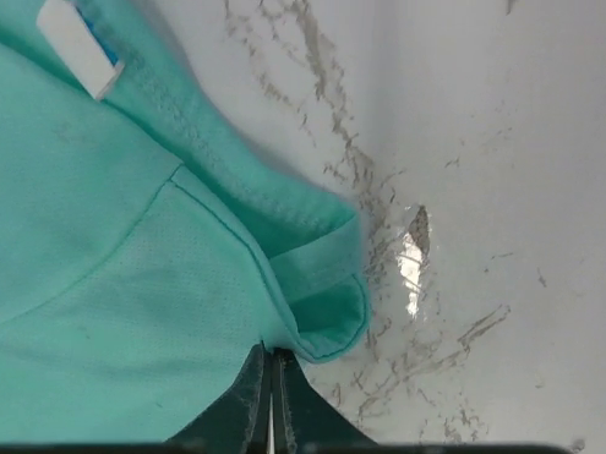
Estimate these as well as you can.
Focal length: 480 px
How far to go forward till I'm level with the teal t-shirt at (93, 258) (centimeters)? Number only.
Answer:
2.9
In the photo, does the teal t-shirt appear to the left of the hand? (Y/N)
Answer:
Y
